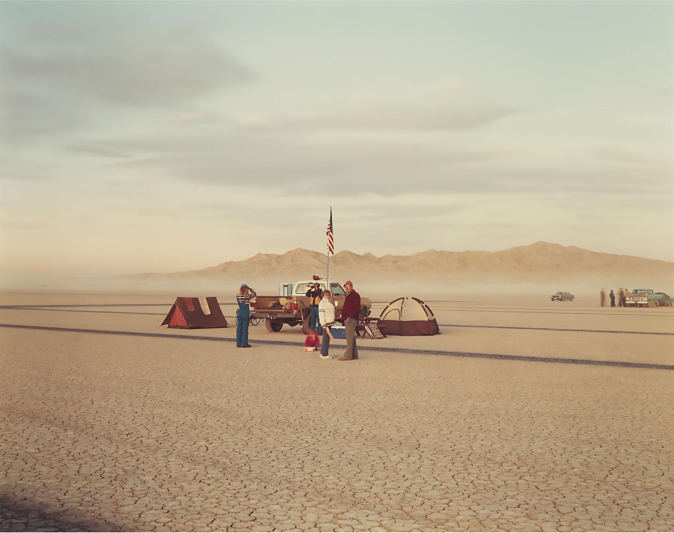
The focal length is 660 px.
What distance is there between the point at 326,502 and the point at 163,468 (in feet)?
5.92

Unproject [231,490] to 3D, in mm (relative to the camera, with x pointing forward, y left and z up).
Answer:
(5684, 908, -1931)

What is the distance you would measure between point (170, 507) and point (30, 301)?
5452 cm

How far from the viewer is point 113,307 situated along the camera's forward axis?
148 ft

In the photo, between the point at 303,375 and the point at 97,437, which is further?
the point at 303,375

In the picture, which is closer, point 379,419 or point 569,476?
point 569,476

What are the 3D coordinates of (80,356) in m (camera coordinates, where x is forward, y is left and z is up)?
(15.18, 5.91, -2.07)

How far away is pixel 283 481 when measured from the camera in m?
5.91

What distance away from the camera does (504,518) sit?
16.5 ft

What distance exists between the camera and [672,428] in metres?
8.12

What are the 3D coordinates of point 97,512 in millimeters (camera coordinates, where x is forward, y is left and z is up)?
(5148, 1874, -1927)

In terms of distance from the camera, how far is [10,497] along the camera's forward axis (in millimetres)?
5523

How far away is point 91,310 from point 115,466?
115 ft

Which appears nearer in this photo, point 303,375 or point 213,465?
point 213,465

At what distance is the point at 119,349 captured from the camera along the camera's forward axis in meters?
16.8

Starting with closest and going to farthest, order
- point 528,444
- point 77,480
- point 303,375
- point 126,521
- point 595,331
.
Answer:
point 126,521 < point 77,480 < point 528,444 < point 303,375 < point 595,331

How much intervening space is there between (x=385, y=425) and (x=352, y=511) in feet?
9.70

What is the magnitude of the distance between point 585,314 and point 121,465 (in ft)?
116

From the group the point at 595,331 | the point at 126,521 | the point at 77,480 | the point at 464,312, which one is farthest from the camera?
the point at 464,312

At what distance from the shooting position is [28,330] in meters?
22.7

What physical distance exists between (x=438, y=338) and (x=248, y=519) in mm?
15941

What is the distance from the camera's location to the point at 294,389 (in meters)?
10.7

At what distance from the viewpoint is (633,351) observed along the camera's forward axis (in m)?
17.1
